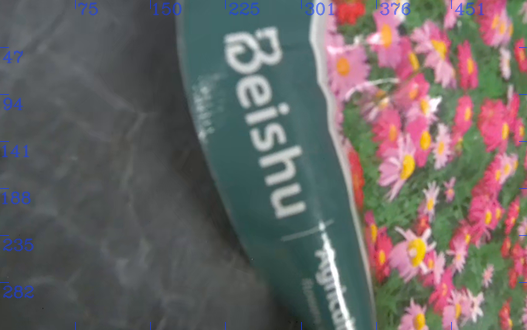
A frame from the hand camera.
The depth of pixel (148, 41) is 75 millimeters.
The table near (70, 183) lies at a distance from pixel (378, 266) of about 58 millimeters.
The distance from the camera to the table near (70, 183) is 75 millimeters.
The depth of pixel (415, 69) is 81 millimeters.
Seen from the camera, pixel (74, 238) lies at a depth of 77 millimeters.
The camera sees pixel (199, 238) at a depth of 82 millimeters.
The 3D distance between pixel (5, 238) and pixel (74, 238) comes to 8 millimeters.
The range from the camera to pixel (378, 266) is 87 millimeters.
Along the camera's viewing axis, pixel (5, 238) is 74 millimeters out.
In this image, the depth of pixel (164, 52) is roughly 76 millimeters.
